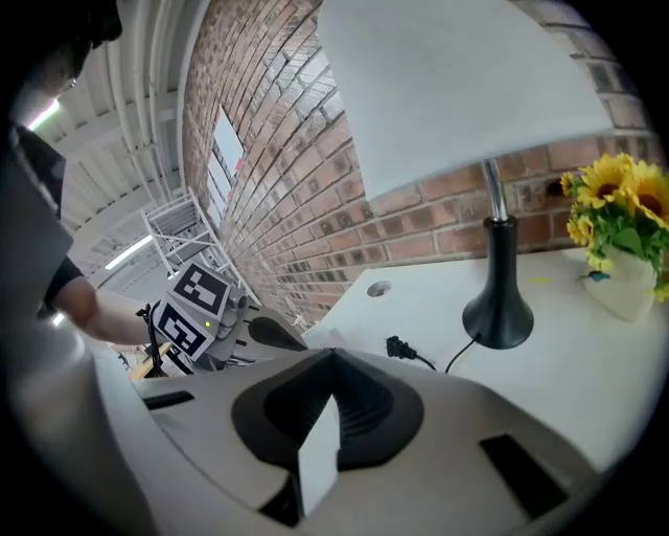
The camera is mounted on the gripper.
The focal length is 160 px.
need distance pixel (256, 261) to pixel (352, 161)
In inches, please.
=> 38.2
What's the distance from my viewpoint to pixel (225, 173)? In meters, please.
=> 0.690
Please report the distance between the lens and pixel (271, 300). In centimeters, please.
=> 139.1
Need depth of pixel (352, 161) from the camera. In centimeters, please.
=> 31.4
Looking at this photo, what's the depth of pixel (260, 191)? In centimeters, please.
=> 58.1
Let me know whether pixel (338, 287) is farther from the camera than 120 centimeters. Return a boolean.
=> False
